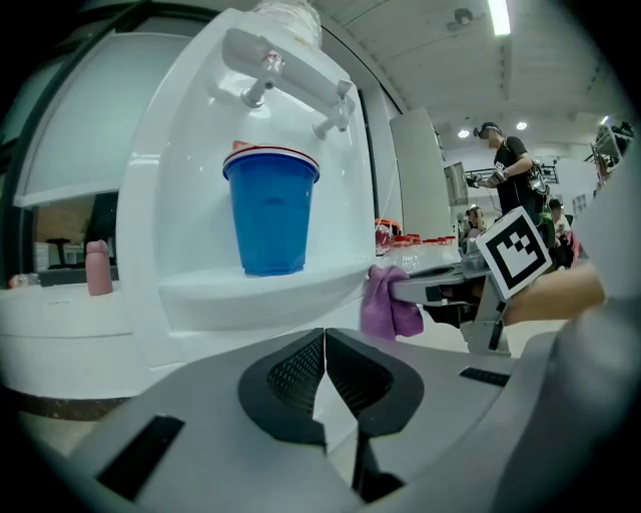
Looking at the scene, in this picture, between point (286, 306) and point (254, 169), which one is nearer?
point (254, 169)

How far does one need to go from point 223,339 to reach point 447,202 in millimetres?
1496

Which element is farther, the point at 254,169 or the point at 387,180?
the point at 387,180

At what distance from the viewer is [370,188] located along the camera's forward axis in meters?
0.23

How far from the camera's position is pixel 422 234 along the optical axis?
1.14m

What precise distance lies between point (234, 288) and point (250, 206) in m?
0.05

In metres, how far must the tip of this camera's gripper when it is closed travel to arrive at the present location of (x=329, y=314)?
0.06

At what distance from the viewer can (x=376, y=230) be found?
46.19 inches

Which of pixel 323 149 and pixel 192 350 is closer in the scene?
pixel 192 350

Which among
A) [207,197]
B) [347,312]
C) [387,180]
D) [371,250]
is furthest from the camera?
[387,180]

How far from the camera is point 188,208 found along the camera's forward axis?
95 millimetres

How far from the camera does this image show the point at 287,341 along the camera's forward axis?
0.08 m

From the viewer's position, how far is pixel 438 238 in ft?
2.82

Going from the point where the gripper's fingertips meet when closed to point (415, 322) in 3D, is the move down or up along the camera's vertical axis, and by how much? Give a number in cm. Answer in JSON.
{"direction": "down", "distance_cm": 4.0}

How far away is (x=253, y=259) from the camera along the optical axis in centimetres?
9.4

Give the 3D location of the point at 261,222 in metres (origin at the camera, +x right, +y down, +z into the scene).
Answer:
(-0.037, -0.020, 0.088)

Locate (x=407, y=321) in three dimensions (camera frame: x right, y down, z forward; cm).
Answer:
(12.0, 9.2, 18.6)

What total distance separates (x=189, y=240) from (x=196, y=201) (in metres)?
0.03

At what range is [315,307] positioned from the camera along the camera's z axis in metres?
0.15

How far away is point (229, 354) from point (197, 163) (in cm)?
14.6

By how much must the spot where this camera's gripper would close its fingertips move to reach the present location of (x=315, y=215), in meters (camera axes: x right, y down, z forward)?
(-0.015, -0.105, 0.079)

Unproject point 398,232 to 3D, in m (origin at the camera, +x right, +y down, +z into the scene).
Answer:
(0.659, -0.198, 1.210)

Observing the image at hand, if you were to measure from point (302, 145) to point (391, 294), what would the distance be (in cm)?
23.6

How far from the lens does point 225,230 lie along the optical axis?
0.386 ft

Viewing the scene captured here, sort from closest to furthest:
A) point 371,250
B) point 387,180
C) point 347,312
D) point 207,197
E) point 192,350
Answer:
point 192,350 → point 207,197 → point 347,312 → point 371,250 → point 387,180

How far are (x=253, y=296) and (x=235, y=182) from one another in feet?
0.24

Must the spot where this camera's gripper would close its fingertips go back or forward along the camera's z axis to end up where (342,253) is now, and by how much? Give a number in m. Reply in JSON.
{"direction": "forward", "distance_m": 0.113}
